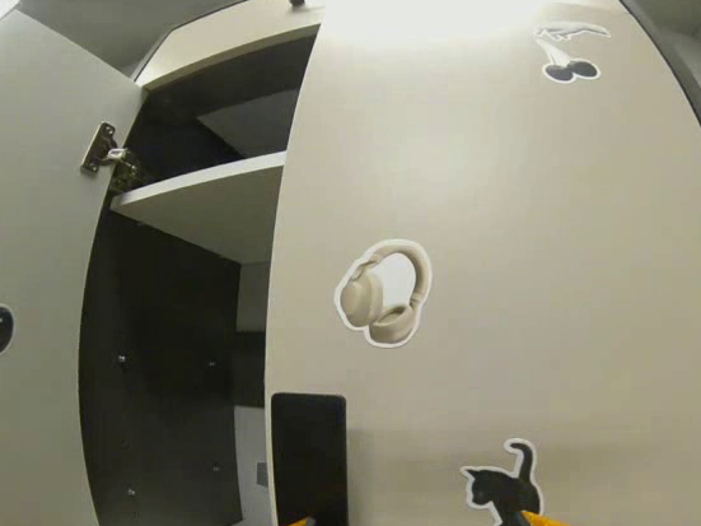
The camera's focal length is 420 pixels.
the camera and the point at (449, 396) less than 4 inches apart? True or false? false
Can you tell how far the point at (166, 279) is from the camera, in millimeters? 453 millimeters
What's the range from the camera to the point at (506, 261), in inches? 7.2 inches
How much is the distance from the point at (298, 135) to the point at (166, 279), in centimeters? 29.5 centimeters
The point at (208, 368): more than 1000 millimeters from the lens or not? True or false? false
